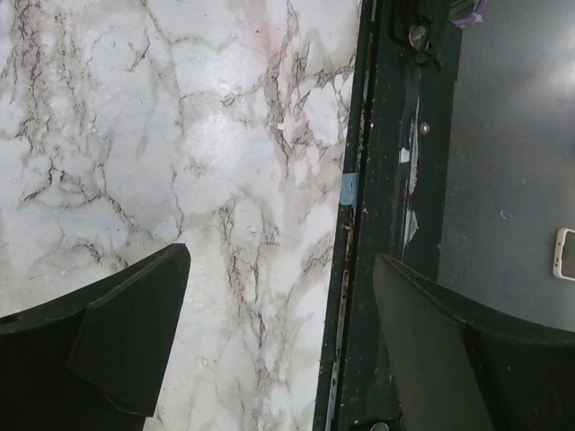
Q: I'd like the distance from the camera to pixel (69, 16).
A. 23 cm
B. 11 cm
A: A
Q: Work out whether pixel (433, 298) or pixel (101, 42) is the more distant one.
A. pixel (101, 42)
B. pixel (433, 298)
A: A
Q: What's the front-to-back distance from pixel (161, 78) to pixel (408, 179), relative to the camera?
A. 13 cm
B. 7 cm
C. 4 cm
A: A
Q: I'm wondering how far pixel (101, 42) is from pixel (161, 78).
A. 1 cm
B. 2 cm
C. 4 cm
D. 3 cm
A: C
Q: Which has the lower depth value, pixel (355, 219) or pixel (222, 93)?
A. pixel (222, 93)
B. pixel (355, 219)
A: A
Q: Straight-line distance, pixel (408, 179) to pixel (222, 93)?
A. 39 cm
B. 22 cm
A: B
